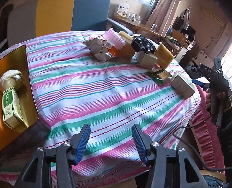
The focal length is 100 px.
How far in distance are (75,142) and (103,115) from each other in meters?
0.09

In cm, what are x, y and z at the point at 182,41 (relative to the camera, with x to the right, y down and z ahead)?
(138.6, -110.8, 138.6)

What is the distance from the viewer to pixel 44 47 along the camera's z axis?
0.24 meters

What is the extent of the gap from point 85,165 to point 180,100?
0.31 m

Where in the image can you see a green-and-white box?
[11, 106]

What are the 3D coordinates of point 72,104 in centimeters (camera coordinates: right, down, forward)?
(-7.7, 1.8, 15.5)

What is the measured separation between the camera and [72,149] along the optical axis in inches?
2.57

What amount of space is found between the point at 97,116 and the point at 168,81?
0.938ft

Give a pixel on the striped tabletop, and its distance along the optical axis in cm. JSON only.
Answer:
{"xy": [97, 91], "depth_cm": 18.9}

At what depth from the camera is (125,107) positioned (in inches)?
7.07

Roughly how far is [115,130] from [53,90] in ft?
0.46

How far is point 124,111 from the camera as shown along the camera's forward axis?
17.6 centimetres

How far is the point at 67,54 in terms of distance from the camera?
0.24 meters

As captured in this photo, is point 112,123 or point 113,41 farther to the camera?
point 113,41

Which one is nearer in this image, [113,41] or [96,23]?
[113,41]

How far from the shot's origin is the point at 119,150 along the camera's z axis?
132 mm

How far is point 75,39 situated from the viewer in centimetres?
30.2

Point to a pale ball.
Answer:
[11,81]

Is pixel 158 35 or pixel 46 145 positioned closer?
pixel 46 145

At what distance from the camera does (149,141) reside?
0.261 feet

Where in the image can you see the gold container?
(26, 73)
